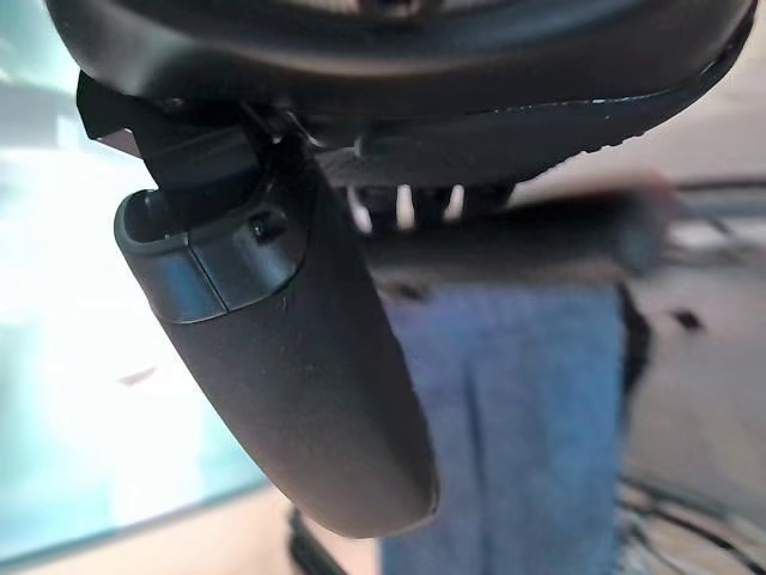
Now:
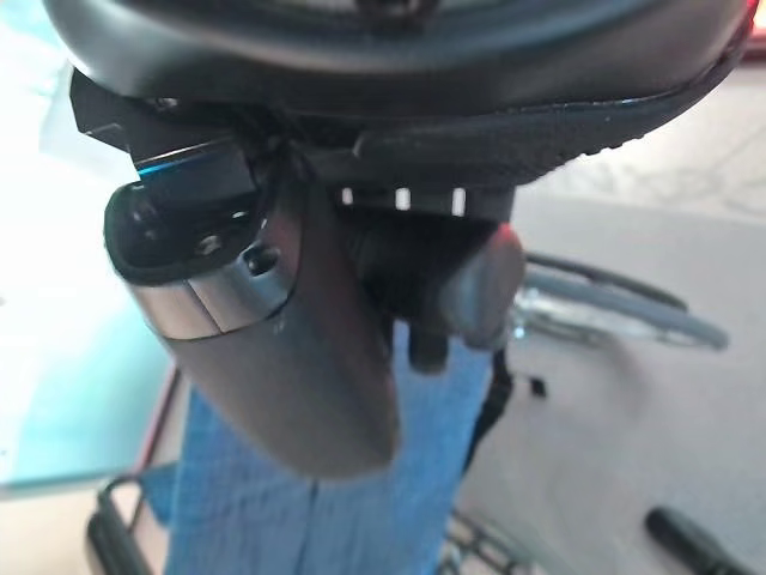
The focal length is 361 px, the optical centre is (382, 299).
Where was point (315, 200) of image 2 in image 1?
on the gripper
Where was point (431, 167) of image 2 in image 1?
on the gripper
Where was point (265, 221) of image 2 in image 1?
moved
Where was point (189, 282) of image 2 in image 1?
moved
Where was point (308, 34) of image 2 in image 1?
on the gripper
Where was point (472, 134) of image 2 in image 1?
on the gripper
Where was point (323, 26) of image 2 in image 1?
on the gripper
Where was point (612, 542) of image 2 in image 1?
[710, 456]
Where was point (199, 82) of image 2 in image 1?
on the gripper
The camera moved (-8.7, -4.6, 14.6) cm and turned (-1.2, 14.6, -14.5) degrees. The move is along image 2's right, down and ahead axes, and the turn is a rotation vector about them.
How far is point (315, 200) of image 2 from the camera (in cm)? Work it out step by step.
In image 1: it moves with the camera, so can't triangulate
Depth by eye ≈ 7.0 cm
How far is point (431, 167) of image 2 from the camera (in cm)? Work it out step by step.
In image 1: it moves with the camera, so can't triangulate
Depth by eye ≈ 7.5 cm
